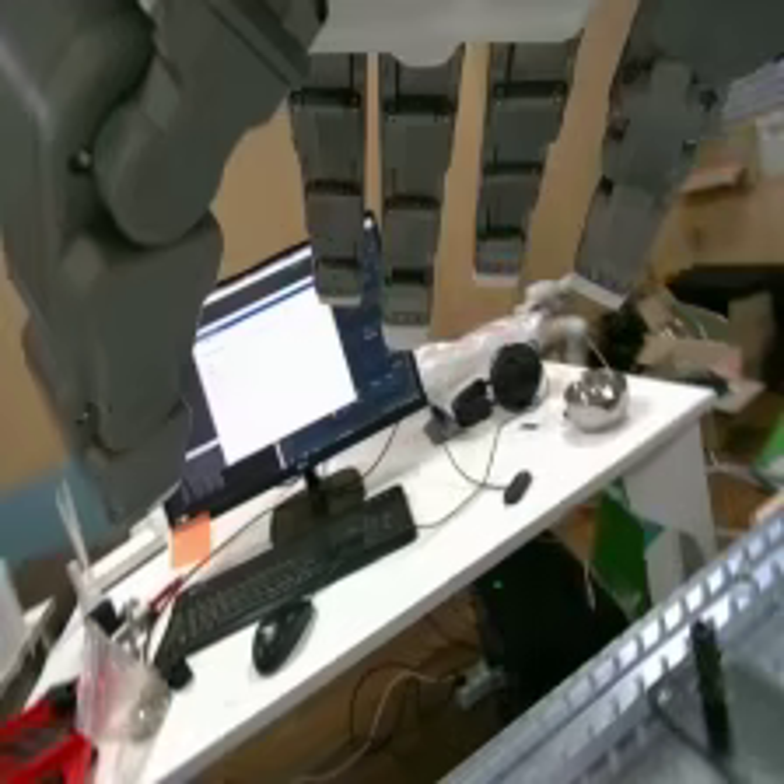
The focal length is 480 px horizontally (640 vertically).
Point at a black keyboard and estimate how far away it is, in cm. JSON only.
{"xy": [250, 593], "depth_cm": 81.6}
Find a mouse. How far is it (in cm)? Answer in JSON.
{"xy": [274, 638], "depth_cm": 66.5}
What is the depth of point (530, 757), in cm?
35.6
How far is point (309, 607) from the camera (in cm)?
71.5
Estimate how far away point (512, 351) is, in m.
1.048
